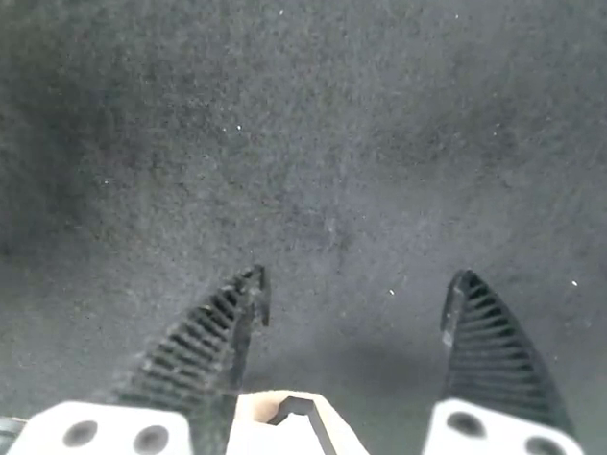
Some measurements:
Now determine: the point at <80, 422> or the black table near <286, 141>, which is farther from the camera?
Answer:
That would be the black table near <286, 141>.
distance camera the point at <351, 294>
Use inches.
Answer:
Close to 7.6 in.
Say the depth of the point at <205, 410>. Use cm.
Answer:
Depth: 8.4 cm.
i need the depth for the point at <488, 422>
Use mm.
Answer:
The point at <488, 422> sits about 75 mm away.
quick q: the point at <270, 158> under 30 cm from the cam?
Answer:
yes
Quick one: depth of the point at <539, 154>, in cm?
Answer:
Somewhere near 16.5 cm.
